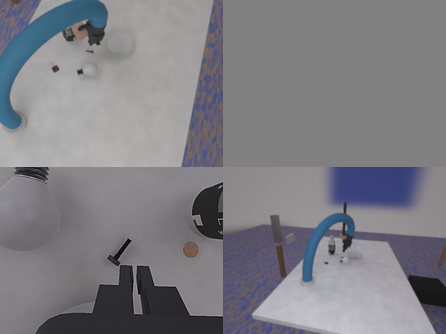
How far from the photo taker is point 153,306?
8.8cm

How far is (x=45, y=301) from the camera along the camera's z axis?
196 mm

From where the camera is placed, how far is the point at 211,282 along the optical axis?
0.207 m

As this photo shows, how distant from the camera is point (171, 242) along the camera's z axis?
0.197 meters

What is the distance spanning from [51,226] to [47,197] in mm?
24

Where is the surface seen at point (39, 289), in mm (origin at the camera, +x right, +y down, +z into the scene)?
(-72, 39, 194)

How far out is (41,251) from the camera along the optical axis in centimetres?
18.8

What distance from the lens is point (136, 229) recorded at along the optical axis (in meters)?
0.192

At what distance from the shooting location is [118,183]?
0.603 ft

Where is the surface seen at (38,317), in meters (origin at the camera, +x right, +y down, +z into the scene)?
(-0.073, 0.067, 0.197)

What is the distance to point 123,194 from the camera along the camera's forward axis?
186mm

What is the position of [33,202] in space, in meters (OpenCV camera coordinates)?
(-0.058, -0.037, 0.135)

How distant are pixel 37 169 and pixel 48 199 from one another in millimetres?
26

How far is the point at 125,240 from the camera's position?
0.633 feet

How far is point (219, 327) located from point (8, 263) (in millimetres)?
190
